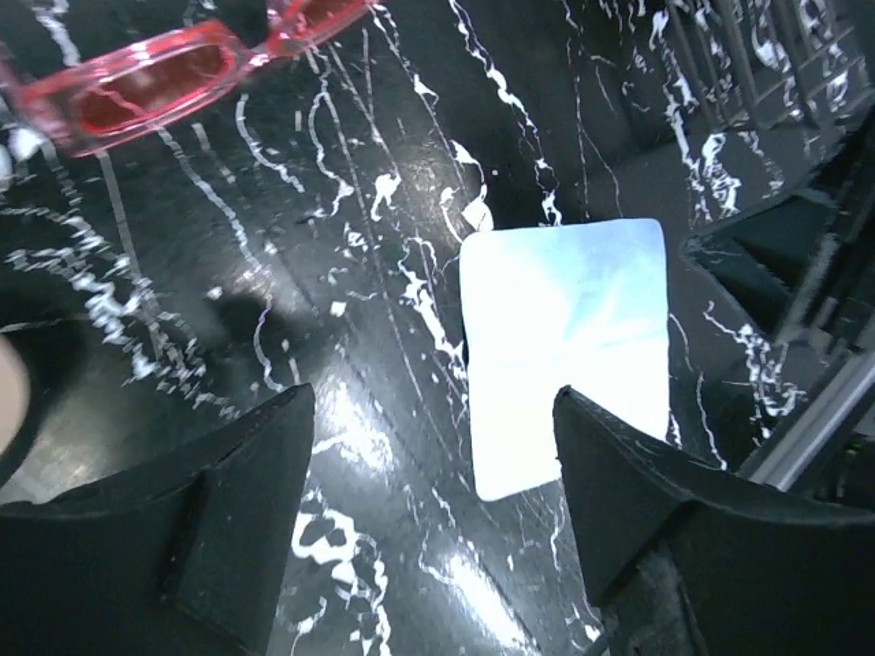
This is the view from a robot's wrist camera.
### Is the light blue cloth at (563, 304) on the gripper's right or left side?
Right

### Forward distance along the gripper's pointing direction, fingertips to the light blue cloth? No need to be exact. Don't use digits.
Eleven centimetres

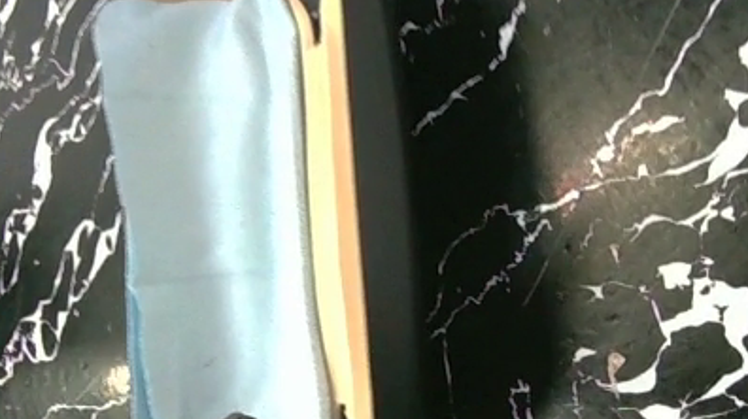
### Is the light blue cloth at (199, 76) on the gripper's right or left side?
Left

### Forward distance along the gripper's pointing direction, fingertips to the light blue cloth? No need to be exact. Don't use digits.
Nine centimetres

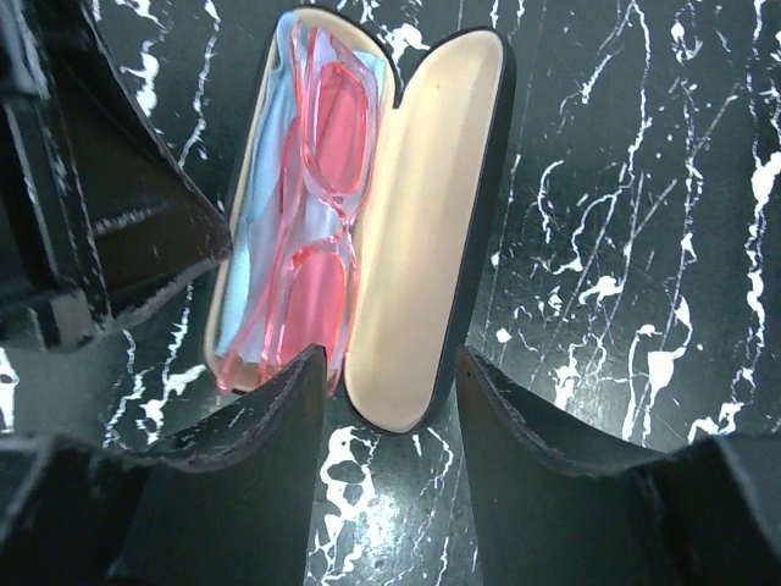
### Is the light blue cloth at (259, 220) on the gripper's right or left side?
Left

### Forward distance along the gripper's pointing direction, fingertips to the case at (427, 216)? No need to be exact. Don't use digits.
Seven centimetres

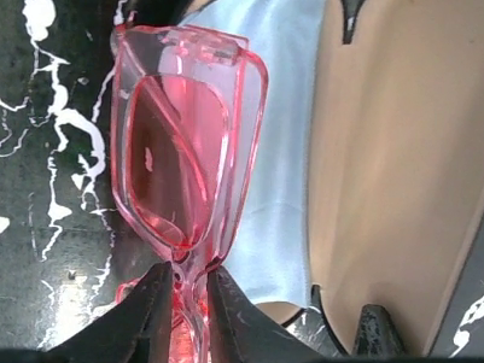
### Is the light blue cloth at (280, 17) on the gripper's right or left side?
Right

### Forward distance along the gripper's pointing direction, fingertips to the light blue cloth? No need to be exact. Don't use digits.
Six centimetres

